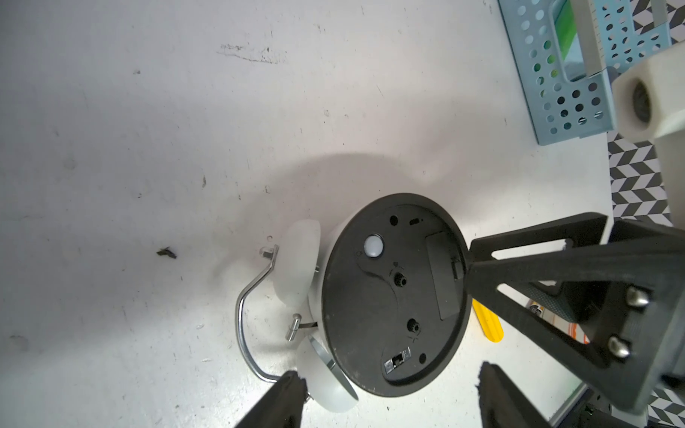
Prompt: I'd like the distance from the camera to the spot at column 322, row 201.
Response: Close to 0.199 metres.

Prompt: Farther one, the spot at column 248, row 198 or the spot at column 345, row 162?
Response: The spot at column 345, row 162 is deeper.

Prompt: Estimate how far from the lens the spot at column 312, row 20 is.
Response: Roughly 0.207 metres from the viewpoint.

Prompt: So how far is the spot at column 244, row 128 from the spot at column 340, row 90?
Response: Around 0.085 metres.

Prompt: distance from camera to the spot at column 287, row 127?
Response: 0.191 metres from the camera.

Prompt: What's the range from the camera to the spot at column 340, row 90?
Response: Close to 0.213 metres.

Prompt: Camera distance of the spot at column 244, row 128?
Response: Maybe 0.177 metres.

